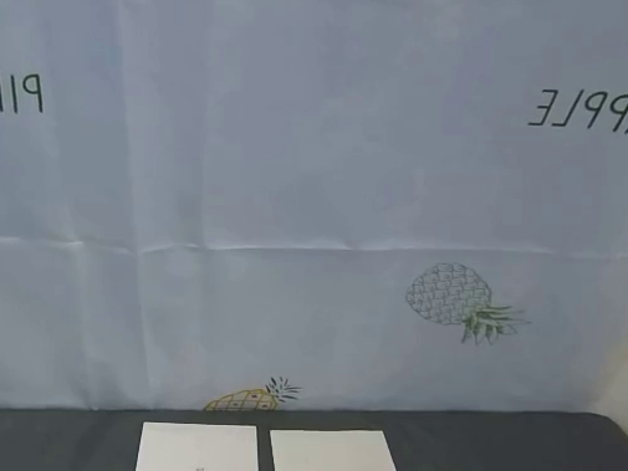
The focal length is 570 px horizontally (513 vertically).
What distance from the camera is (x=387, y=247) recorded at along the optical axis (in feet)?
2.08

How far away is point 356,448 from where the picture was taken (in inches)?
27.51

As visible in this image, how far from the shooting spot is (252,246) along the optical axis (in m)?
0.60

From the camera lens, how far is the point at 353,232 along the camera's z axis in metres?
0.62

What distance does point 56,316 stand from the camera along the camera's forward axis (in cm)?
60.6

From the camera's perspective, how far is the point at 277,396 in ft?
2.35

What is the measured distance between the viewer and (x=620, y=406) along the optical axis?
2.596 ft

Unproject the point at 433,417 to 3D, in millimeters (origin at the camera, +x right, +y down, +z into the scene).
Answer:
(160, 271, 778)

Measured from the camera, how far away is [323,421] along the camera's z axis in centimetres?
71.9

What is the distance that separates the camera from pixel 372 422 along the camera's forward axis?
0.73 m
